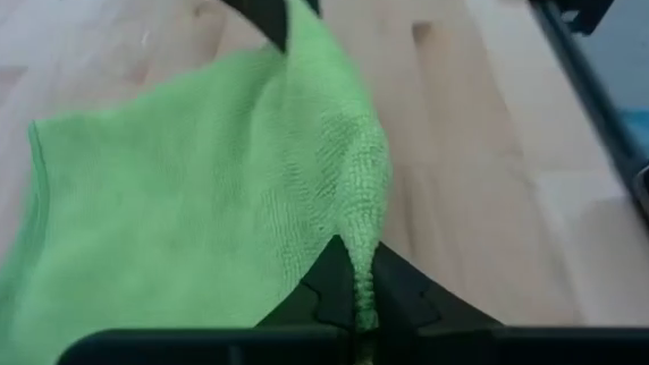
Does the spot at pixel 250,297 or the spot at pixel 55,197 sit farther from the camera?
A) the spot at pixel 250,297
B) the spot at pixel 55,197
B

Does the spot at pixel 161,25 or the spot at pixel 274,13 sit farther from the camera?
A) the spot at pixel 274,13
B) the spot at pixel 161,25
B

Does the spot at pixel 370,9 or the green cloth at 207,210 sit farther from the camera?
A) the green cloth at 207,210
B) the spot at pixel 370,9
B

